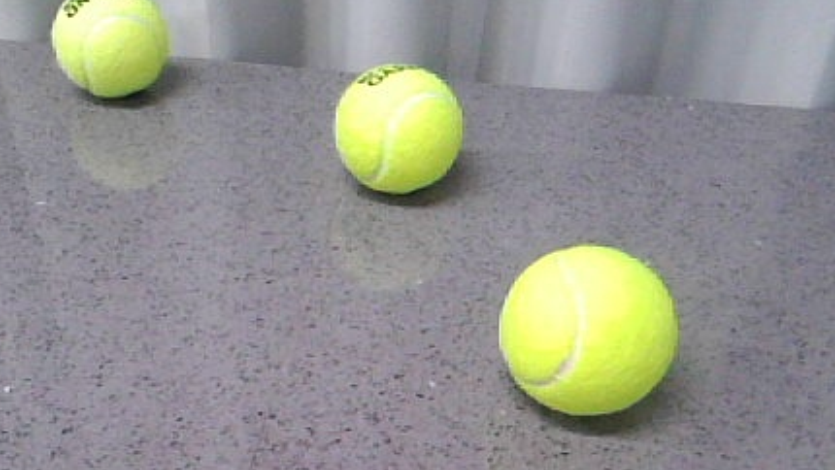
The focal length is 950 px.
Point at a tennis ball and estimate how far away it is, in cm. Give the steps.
Pixel: (589, 323)
Edge pixels: (500, 330), (676, 330)
Apparent size = 676 - 500 = 176 px
Actual size ~ 6.6 cm
Distance = focal length * actual size / apparent size = 950 * 6.6 / 176 = 35.6 cm
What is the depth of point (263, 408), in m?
0.388
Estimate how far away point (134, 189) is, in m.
0.522
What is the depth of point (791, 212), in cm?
51.8
